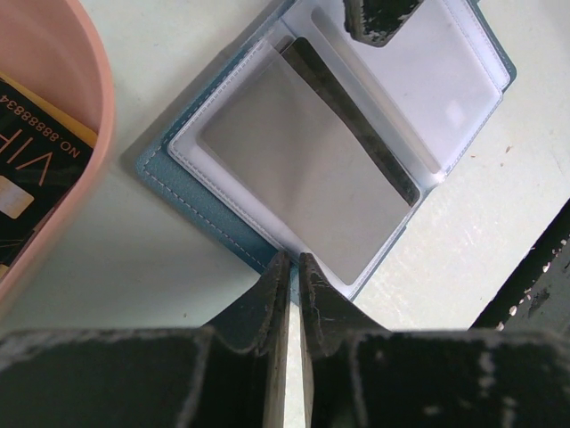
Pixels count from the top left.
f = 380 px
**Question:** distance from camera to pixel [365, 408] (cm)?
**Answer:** Maybe 3.1 cm.

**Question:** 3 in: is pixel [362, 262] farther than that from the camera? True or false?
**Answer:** True.

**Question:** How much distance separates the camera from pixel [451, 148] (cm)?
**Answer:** It's 16.9 cm away.

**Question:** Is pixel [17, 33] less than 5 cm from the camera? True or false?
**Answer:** False.

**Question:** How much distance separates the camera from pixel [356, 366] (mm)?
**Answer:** Roughly 34 mm.

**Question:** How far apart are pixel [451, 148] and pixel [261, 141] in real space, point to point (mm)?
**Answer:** 89 mm or so.

